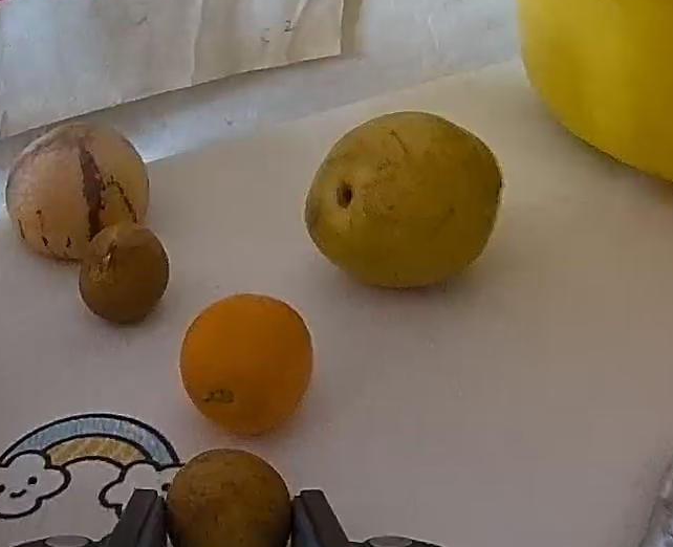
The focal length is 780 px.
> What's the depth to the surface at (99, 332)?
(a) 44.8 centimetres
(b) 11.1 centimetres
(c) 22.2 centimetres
c
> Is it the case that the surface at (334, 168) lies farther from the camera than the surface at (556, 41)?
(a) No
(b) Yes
a
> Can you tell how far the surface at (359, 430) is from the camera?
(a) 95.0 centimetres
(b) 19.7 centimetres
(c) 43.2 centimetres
b
